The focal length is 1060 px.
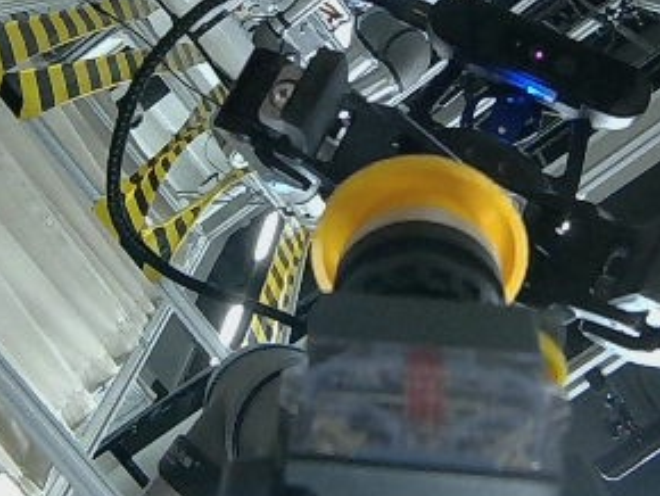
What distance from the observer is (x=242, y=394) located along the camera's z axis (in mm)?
552

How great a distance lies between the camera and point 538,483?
12.5cm

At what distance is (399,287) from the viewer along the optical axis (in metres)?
0.171

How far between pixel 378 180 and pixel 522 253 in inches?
1.16

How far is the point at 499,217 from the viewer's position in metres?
0.189

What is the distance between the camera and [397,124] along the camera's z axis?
28.0 centimetres

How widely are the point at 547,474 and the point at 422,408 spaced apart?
16 mm

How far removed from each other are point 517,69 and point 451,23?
0.029 metres

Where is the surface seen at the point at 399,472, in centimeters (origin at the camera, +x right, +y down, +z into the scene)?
(0.8, 2.6, 12.6)

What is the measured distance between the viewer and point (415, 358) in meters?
0.133

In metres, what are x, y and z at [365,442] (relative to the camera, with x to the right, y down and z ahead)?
(0.004, 0.023, 0.130)

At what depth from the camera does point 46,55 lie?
88.53 inches

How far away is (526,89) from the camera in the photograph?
0.343 meters

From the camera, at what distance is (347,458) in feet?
0.427

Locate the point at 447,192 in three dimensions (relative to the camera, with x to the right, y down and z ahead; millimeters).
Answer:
(21, -10, 186)
